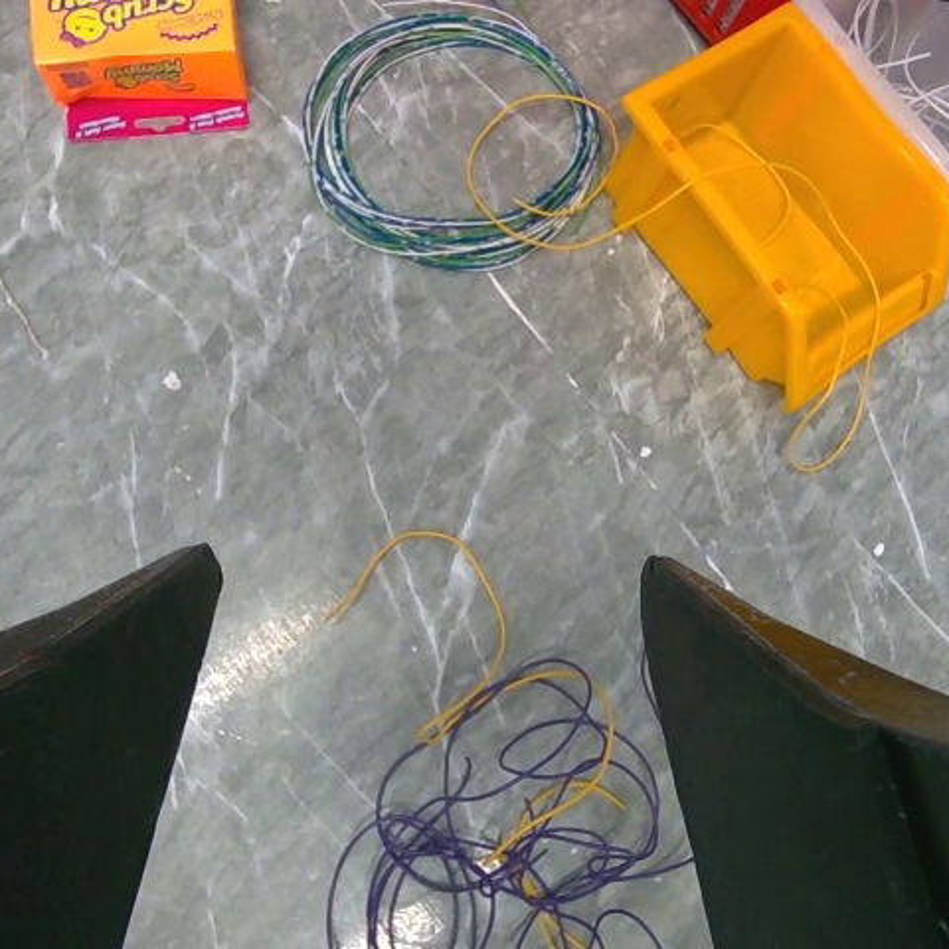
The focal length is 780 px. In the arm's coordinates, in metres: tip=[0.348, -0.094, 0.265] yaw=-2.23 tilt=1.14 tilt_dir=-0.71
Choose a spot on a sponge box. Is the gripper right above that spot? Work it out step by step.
Sponge box: pixel (117, 48)
Where the gripper would land: (400, 641)
Gap right in the image ≈ -0.159 m
Gap up in the image ≈ 0.301 m
Image right, in the arm's axes = (cos(yaw), sin(yaw)) = (cos(-2.23), sin(-2.23)) = (-0.612, -0.790)
Image up, in the arm's axes = (-sin(yaw), cos(yaw)) = (0.790, -0.612)
Move = gap right × image right + gap up × image up = -0.159 × (-0.612, -0.790) + 0.301 × (0.790, -0.612) = (0.335, -0.059) m
Goal = tip + move = (0.348, -0.094) + (0.335, -0.059) = (0.683, -0.153) m
Distance to move = √(0.335² + (-0.059)²) = 0.340 m
Lined up (within 0.02 m)? 0.340 ≥ 0.02, so no
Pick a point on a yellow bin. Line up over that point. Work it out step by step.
Yellow bin: pixel (760, 258)
Where the gripper would land: (400, 641)
Gap right in the image ≈ 0.167 m
Gap up in the image ≈ 0.178 m
Image right, in the arm's axes = (cos(yaw), sin(yaw)) = (cos(-2.23), sin(-2.23)) = (-0.612, -0.790)
Image up, in the arm's axes = (-sin(yaw), cos(yaw)) = (0.790, -0.612)
Move = gap right × image right + gap up × image up = 0.167 × (-0.612, -0.790) + 0.178 × (0.790, -0.612) = (0.038, -0.241) m
Goal = tip + move = (0.348, -0.094) + (0.038, -0.241) = (0.386, -0.335) m
Distance to move = √(0.038² + (-0.241)²) = 0.244 m
Lined up to begin with (within 0.02 m)? 0.244 ≥ 0.02, so no
